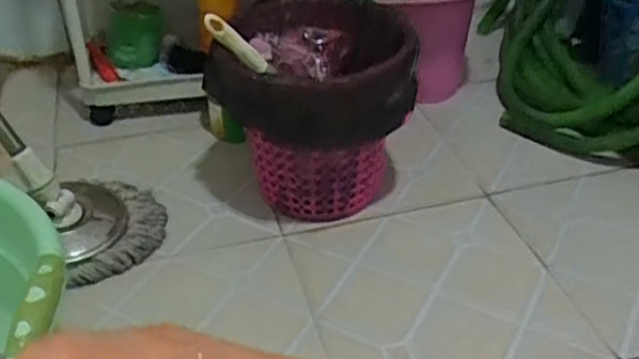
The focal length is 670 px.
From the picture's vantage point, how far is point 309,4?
0.916m

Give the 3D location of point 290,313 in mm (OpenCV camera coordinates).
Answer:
(-35, 161, 804)

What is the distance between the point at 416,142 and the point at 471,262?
0.207 meters

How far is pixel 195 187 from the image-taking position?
917mm

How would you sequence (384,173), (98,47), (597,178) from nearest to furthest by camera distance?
(384,173), (597,178), (98,47)

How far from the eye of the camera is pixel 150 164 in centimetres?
100.1

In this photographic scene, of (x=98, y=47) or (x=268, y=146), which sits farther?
(x=98, y=47)

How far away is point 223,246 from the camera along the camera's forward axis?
824 millimetres

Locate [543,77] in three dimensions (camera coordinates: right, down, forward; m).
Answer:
(0.349, -0.159, 1.051)

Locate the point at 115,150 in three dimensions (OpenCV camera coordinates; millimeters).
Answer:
(-312, -45, 1015)

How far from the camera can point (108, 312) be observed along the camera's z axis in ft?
2.536

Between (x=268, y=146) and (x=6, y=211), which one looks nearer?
(x=6, y=211)

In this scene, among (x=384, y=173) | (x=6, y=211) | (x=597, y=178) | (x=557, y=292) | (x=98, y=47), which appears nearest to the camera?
(x=6, y=211)

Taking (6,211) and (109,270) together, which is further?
(109,270)

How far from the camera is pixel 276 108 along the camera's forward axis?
0.762 meters

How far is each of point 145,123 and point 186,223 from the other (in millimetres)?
223

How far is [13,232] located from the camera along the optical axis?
0.665 meters

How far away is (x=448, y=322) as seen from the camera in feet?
2.469

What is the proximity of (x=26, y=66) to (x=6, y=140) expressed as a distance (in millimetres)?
456

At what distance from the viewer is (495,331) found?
0.748 metres

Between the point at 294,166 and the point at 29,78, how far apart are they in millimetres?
576

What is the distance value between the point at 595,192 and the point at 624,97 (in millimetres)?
154

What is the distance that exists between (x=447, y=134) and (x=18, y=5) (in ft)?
2.512
